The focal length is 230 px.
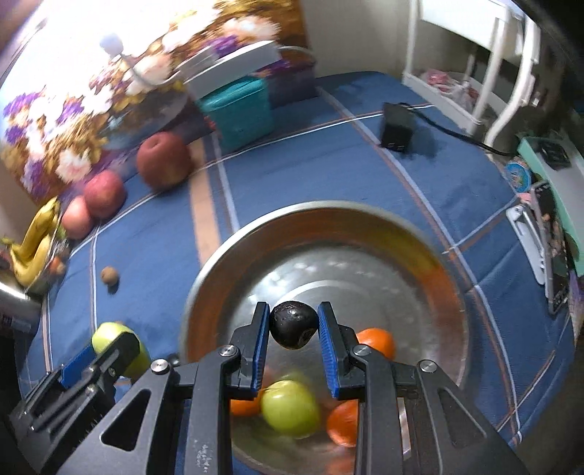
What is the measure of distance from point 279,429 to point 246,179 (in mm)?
251

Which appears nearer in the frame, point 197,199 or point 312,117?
point 197,199

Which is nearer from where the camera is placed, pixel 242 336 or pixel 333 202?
pixel 242 336

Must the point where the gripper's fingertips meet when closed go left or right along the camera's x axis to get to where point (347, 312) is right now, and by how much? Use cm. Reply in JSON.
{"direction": "right", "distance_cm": 4.7}

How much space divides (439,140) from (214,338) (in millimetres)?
378

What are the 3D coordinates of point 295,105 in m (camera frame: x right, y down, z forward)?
(0.007, -0.236, 0.308)

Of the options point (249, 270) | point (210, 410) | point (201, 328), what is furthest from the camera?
point (249, 270)

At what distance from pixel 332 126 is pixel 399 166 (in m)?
0.109

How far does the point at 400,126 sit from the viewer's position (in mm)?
211

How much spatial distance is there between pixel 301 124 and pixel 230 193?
14.6cm

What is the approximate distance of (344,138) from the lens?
0.261m

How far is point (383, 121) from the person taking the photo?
0.731 feet

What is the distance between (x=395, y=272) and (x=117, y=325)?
0.226 meters

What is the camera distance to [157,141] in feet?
0.734

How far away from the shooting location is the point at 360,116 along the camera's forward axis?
10.99 inches

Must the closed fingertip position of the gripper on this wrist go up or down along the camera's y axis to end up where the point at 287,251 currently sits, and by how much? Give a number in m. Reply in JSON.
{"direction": "up", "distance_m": 0.037}

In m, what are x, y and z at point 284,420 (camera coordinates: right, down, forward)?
(-0.004, 0.115, 0.121)

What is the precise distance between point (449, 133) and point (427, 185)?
0.145 metres

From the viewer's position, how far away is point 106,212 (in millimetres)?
254

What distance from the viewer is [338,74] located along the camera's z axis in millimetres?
349

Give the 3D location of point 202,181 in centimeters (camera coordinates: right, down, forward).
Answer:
(-11.4, -9.0, 26.0)

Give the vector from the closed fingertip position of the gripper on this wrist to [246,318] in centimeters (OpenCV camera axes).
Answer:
(-4.0, 2.3, 6.0)

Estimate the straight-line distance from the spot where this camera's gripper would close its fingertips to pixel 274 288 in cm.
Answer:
6.9

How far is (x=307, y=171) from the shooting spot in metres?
0.244

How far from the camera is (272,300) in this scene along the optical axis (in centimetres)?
19.3

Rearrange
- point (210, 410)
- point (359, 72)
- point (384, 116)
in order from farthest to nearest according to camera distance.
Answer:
1. point (359, 72)
2. point (384, 116)
3. point (210, 410)

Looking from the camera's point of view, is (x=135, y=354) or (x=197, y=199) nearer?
(x=135, y=354)
